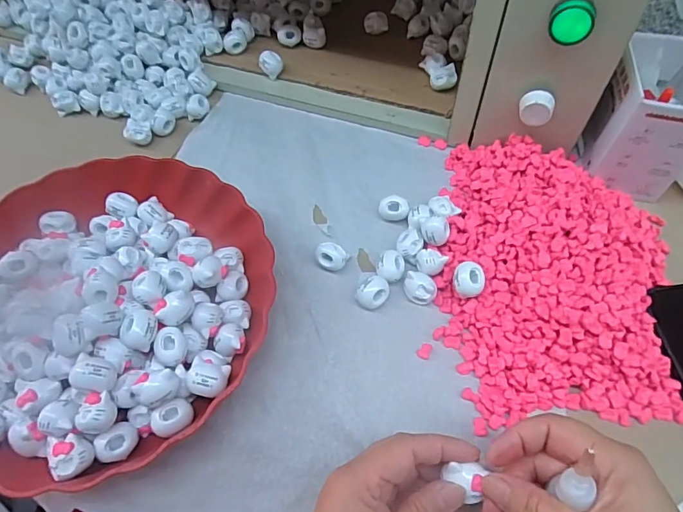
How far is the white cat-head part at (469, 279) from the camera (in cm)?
33.8
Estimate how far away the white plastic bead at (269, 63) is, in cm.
48.4
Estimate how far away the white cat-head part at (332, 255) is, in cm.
37.0
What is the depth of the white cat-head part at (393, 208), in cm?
39.5
